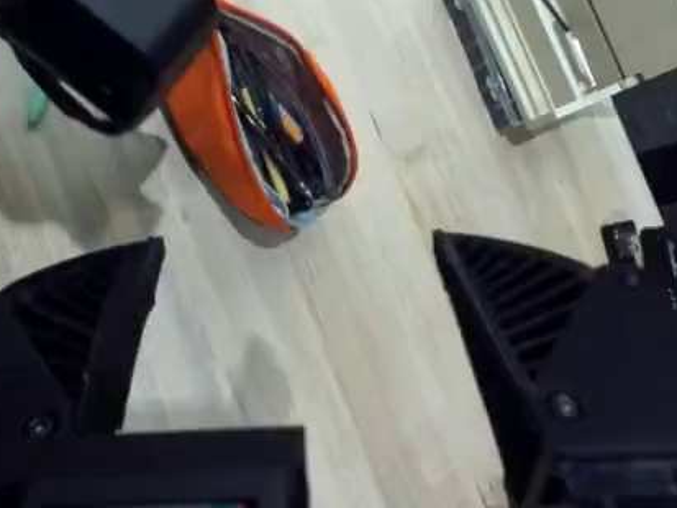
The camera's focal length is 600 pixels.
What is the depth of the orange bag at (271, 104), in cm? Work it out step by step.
Actual size ≈ 13.6 cm
Edge pixels: (198, 171), (316, 64)
Size in the image = √((316 − 198)² + (171 − 64)²) = 159 px
Depth = focal length × actual size / size in the image = 600 × 13.6 / 159 = 51.3 cm
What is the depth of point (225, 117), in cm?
48.3
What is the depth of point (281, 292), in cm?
53.4
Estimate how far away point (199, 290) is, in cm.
51.0
